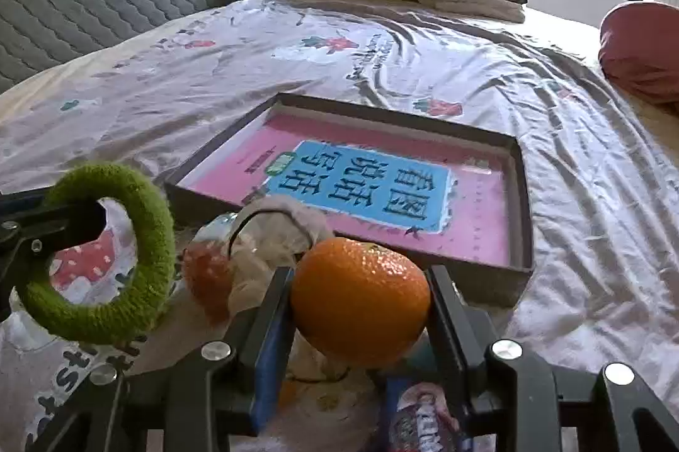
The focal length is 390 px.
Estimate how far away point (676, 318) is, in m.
0.235
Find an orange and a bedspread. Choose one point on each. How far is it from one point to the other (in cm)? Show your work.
Orange: at (358, 298), depth: about 9.4 cm
Bedspread: at (637, 281), depth: about 26.8 cm
Gap across the image: about 24.9 cm
Depth gap = 26.8 - 9.4 = 17.4 cm
Total distance = sqrt(gap across the image^2 + depth gap^2) = sqrt(24.9^2 + 17.4^2) = 30.4 cm
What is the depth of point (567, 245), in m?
0.310
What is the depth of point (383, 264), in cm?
10.1
